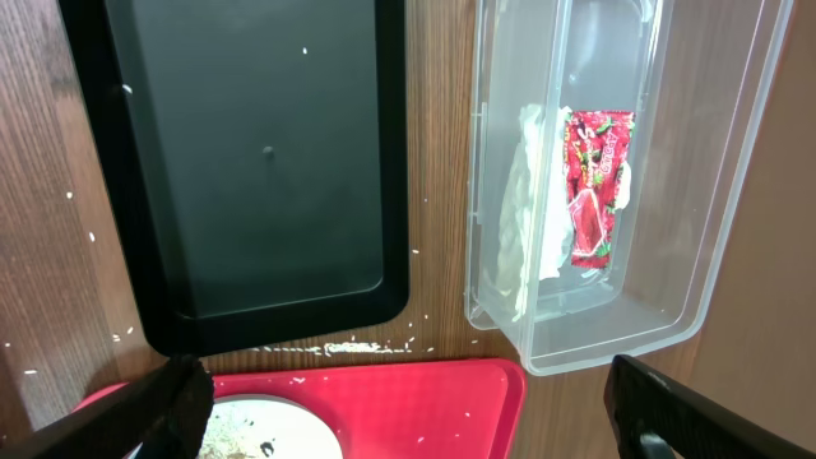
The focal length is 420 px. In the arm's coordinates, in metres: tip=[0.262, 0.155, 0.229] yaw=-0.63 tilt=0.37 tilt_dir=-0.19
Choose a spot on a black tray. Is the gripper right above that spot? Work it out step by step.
Black tray: at (245, 89)
Going straight down, the gripper lands at: (303, 184)
Offset right in the picture ≈ -0.034 m
Offset up in the picture ≈ 0.068 m
Picture right, in the arm's axes = (cos(yaw), sin(yaw)) = (cos(-0.63), sin(-0.63)) = (0.808, -0.589)
Picture up, in the arm's axes = (-sin(yaw), cos(yaw)) = (0.589, 0.808)
Move = offset right × picture right + offset up × picture up = -0.034 × (0.808, -0.589) + 0.068 × (0.589, 0.808) = (0.013, 0.075) m
Goal = tip + move = (0.262, 0.155) + (0.013, 0.075) = (0.275, 0.230) m
Distance to move = √(0.013² + 0.075²) = 0.076 m
Lined up (within 0.02 m)? 0.076 ≥ 0.02, so no
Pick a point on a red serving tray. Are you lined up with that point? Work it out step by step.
Red serving tray: at (437, 408)
Going straight down, the gripper lands at: (303, 184)
Offset right in the picture ≈ 0.120 m
Offset up in the picture ≈ -0.239 m
Picture right, in the arm's axes = (cos(yaw), sin(yaw)) = (cos(-0.63), sin(-0.63)) = (0.808, -0.589)
Picture up, in the arm's axes = (-sin(yaw), cos(yaw)) = (0.589, 0.808)
Move = offset right × picture right + offset up × picture up = 0.120 × (0.808, -0.589) + (-0.239) × (0.589, 0.808) = (-0.044, -0.264) m
Goal = tip + move = (0.262, 0.155) + (-0.044, -0.264) = (0.218, -0.109) m
Distance to move = √((-0.044)² + (-0.264)²) = 0.268 m
Lined up (within 0.02 m)? 0.268 ≥ 0.02, so no
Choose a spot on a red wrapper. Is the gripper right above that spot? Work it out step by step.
Red wrapper: at (599, 129)
Going straight down, the gripper lands at: (303, 184)
Offset right in the picture ≈ 0.233 m
Offset up in the picture ≈ 0.041 m
Picture right, in the arm's axes = (cos(yaw), sin(yaw)) = (cos(-0.63), sin(-0.63)) = (0.808, -0.589)
Picture up, in the arm's axes = (-sin(yaw), cos(yaw)) = (0.589, 0.808)
Move = offset right × picture right + offset up × picture up = 0.233 × (0.808, -0.589) + 0.041 × (0.589, 0.808) = (0.212, -0.104) m
Goal = tip + move = (0.262, 0.155) + (0.212, -0.104) = (0.474, 0.051) m
Distance to move = √(0.212² + (-0.104)²) = 0.236 m
Lined up (within 0.02 m)? 0.236 ≥ 0.02, so no
